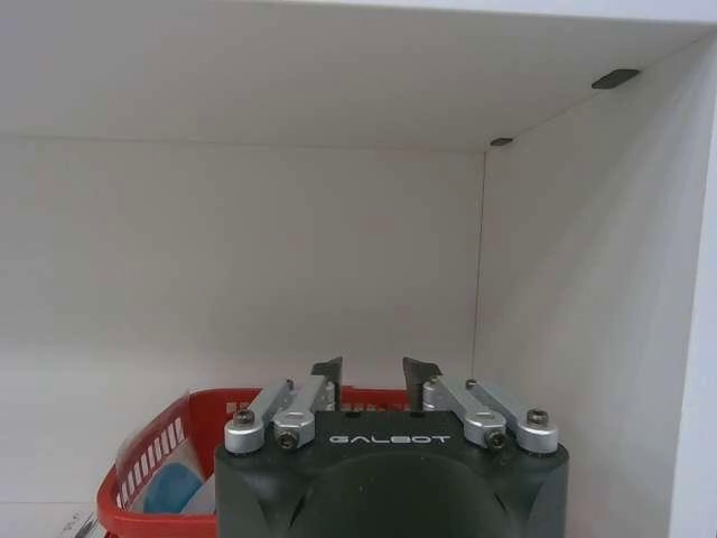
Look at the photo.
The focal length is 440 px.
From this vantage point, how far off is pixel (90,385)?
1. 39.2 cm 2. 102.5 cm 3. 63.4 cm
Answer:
1
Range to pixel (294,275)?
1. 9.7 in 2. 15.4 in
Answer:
2
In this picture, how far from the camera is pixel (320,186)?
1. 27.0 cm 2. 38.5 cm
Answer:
2
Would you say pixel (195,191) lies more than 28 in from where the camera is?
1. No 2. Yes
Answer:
1
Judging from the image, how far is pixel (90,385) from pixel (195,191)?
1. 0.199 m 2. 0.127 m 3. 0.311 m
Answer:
1
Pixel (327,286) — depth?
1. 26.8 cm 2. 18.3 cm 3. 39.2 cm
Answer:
3
